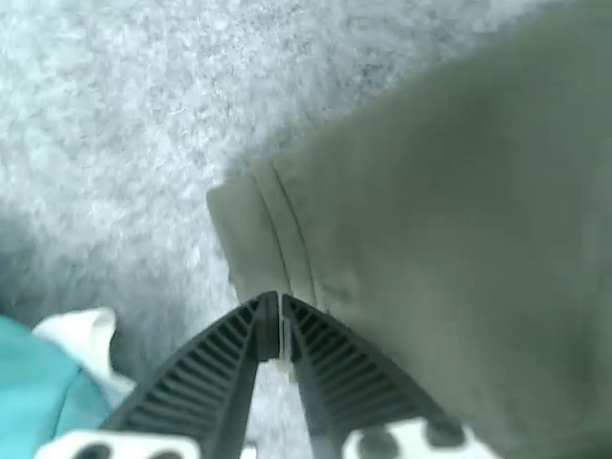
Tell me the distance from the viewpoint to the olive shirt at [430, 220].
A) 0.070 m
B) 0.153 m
B) 0.153 m
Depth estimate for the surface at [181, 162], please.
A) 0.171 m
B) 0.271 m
A) 0.171 m
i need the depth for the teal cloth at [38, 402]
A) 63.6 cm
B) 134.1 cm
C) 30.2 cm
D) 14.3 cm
D) 14.3 cm
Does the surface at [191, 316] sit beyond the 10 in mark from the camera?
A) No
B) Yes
A) No
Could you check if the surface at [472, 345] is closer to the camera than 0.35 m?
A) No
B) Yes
B) Yes
